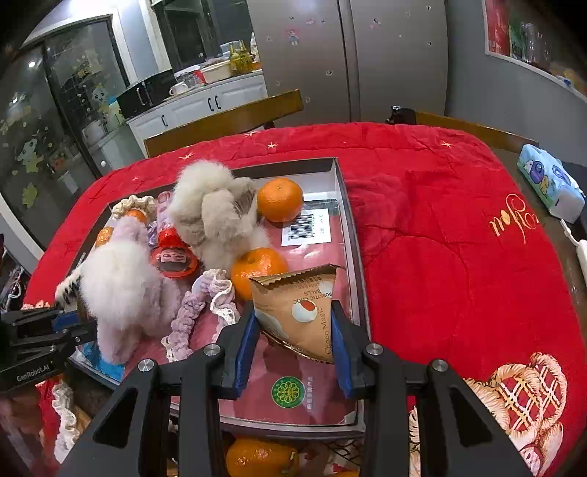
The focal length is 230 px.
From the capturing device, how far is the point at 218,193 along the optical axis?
137mm

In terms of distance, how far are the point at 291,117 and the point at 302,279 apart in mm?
1115

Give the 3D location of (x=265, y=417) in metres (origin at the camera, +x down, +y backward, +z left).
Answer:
(0.097, -0.104, 0.016)

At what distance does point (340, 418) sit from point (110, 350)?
15.8 cm

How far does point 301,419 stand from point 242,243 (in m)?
0.109

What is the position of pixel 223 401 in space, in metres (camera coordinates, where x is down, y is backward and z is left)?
(0.095, -0.112, 0.043)

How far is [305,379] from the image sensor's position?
116 millimetres

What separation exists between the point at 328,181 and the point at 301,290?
13.5 centimetres

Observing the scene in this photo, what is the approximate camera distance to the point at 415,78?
2.325ft

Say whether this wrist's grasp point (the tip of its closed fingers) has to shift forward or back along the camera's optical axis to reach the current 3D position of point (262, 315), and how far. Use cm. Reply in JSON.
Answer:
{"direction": "back", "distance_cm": 2.5}

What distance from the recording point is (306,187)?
0.708 ft

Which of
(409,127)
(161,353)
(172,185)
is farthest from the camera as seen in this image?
(409,127)

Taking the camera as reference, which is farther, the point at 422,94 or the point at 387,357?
the point at 422,94

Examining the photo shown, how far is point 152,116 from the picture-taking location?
133.2 centimetres

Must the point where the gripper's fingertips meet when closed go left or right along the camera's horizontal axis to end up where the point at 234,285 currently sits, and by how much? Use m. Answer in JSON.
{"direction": "left", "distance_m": 0.037}

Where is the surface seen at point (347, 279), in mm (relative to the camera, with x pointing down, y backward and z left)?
(21, -153, -38)

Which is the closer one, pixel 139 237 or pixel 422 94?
pixel 139 237

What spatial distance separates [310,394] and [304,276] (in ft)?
0.227

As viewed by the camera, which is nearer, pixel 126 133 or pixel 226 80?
pixel 226 80

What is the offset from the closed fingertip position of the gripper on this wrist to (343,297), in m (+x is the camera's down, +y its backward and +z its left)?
(-0.005, -0.017, -0.033)

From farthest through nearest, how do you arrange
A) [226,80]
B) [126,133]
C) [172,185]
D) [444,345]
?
[126,133]
[226,80]
[172,185]
[444,345]

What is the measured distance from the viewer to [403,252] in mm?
164

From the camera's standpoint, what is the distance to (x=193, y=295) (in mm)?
147

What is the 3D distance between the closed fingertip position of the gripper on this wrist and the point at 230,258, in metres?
0.056

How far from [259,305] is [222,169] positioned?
106mm

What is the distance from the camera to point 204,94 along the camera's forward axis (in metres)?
1.235

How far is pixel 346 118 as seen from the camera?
37.77 inches
